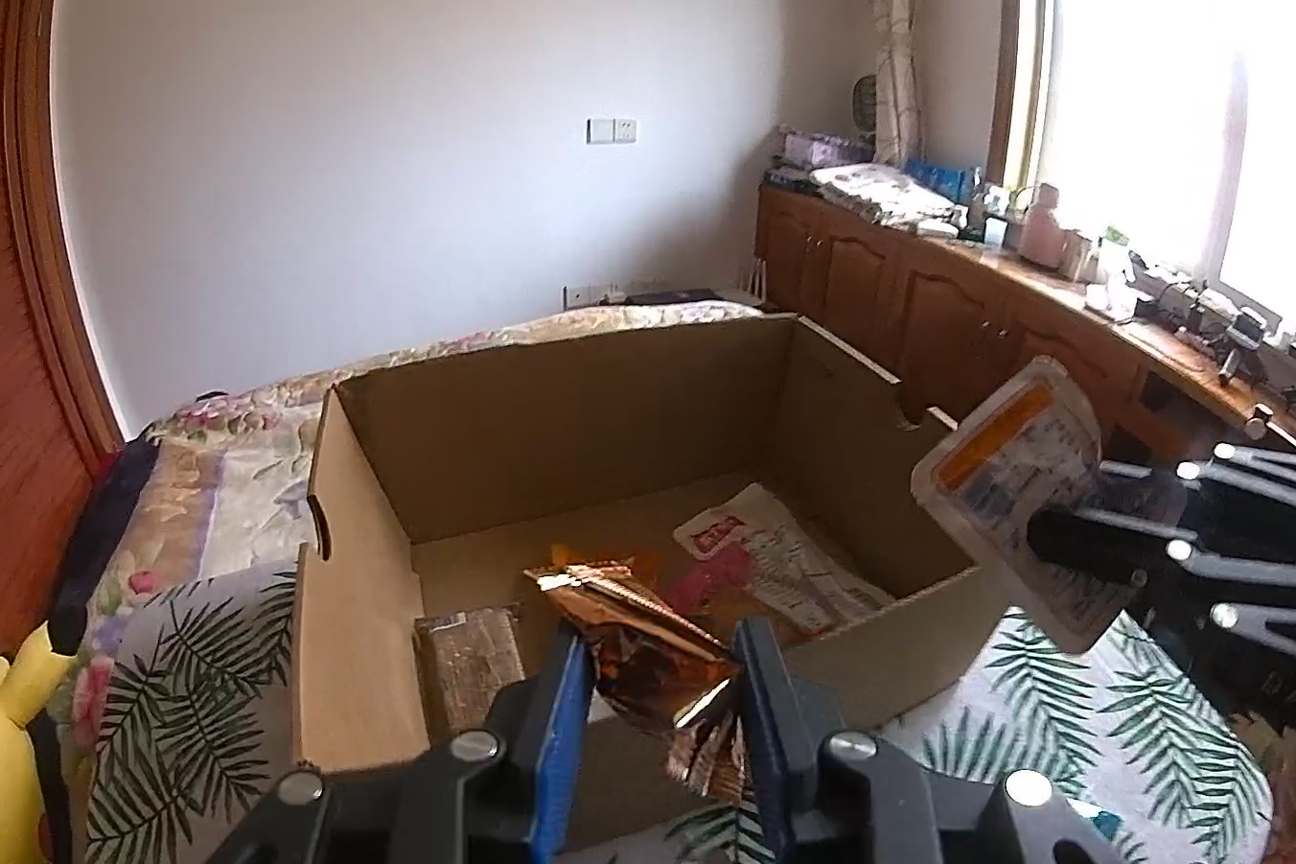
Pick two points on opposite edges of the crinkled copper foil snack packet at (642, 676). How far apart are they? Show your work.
Real size ≈ 2.3 cm
Edges: (611, 704), (699, 628)
Size in the image = sqrt((699 - 611)^2 + (704 - 628)^2) = 116 px
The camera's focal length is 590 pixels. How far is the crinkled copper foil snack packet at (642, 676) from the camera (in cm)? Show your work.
Distance from the camera = focal length * real size / size in the image = 590 * 2.3 / 116 = 11.7 cm
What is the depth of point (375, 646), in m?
0.23
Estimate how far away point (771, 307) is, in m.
2.14
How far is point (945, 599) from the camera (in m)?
0.20
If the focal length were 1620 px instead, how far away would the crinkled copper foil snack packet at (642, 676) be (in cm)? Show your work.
Distance from the camera = focal length * real size / size in the image = 1620 * 2.3 / 116 = 32.1 cm
